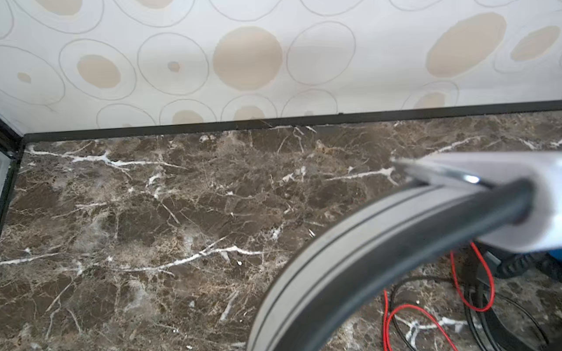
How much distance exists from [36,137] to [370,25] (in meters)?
0.574

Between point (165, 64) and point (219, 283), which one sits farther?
point (165, 64)

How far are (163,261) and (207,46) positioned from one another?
29.3 cm

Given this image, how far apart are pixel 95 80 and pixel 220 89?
0.192 metres

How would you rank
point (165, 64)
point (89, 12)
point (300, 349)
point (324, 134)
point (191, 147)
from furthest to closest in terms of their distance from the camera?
point (324, 134), point (191, 147), point (165, 64), point (89, 12), point (300, 349)

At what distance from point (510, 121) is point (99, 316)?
0.721 metres

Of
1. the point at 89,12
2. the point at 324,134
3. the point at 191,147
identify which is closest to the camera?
the point at 89,12

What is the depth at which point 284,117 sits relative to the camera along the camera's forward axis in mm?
563

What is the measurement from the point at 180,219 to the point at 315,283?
0.398m

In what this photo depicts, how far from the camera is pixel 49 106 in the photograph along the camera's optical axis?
462 mm

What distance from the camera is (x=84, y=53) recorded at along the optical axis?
40.1 cm

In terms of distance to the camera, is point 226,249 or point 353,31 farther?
point 353,31

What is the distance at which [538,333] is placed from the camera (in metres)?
0.405

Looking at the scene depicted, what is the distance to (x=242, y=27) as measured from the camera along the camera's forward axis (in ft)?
1.354

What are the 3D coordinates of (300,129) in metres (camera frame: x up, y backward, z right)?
(0.072, -0.526, 0.031)

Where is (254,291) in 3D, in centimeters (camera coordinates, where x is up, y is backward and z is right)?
(-15.0, -39.4, -3.8)

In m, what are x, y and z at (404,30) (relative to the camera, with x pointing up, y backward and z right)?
(0.190, -0.460, 0.172)

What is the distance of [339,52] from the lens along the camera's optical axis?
0.473 m

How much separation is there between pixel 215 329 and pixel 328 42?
16.06 inches

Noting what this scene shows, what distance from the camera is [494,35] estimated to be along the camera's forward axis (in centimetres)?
48.9

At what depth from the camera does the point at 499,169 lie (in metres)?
0.065

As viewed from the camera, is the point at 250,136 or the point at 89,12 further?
the point at 250,136

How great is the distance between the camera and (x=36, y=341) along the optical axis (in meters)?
0.338
